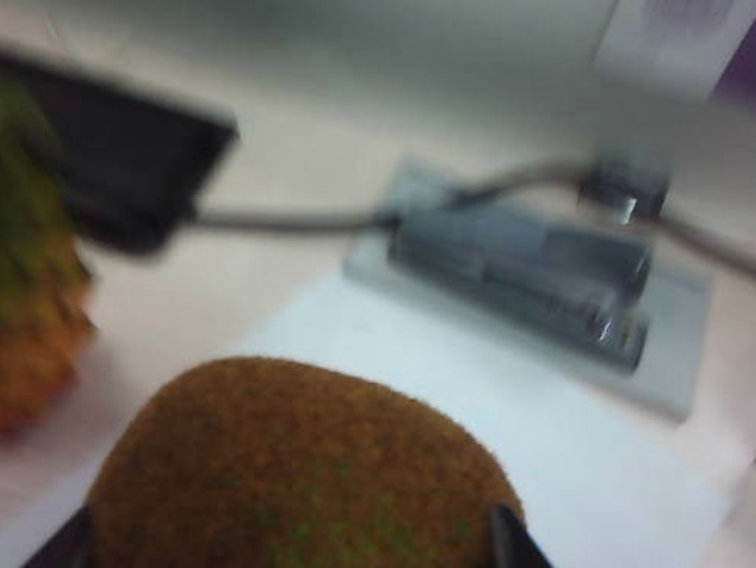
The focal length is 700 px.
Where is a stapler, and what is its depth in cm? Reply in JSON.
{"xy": [571, 281], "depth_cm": 33.1}
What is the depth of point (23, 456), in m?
0.295
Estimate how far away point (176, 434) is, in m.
0.096
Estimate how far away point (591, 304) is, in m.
0.354
